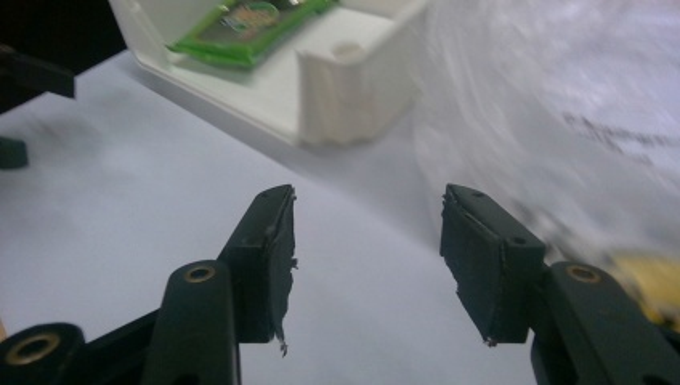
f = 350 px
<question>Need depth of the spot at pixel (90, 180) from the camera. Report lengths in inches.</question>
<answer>10.7 inches.</answer>
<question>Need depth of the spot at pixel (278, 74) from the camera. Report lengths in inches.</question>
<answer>12.6 inches.</answer>
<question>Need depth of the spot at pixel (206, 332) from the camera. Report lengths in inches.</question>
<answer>2.1 inches.</answer>
